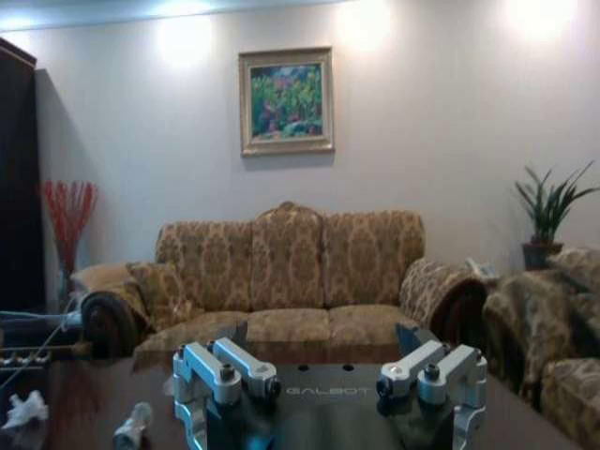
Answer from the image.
| farther from camera (the point at x=279, y=145 vs the point at x=327, y=328) | The point at x=279, y=145 |
| estimated depth of the point at x=391, y=247 | 2.16 m |
| the point at x=113, y=292/the point at x=51, y=142 farther from lens | The point at x=51, y=142 |
| d(the point at x=327, y=328, the point at x=83, y=390) | 1.09 m |
| closest to lens, the point at x=290, y=246 or the point at x=83, y=390 | The point at x=83, y=390 |
